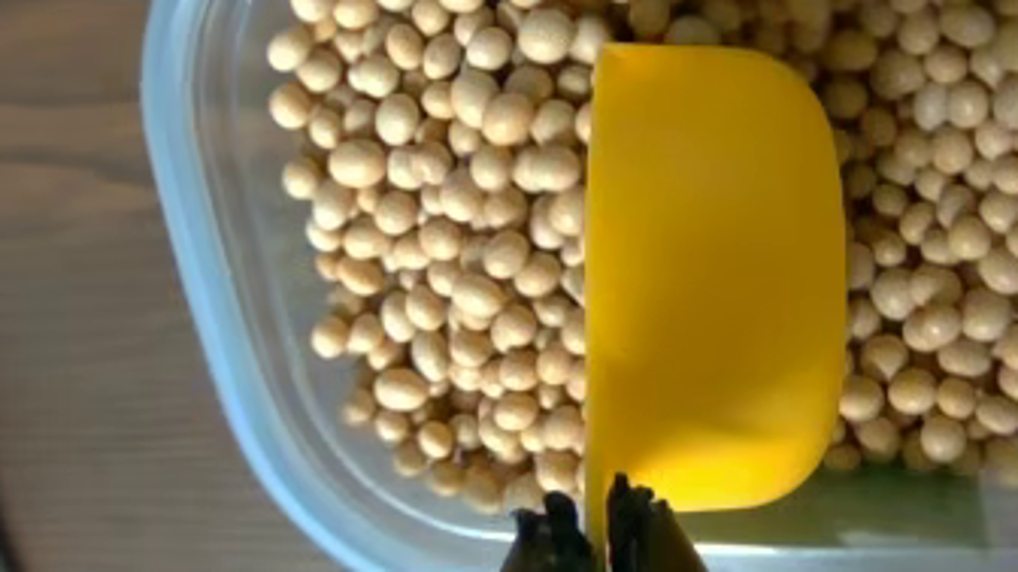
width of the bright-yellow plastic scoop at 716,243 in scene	3 cm
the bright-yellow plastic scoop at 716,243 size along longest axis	5 cm
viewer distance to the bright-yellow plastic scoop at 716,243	11 cm
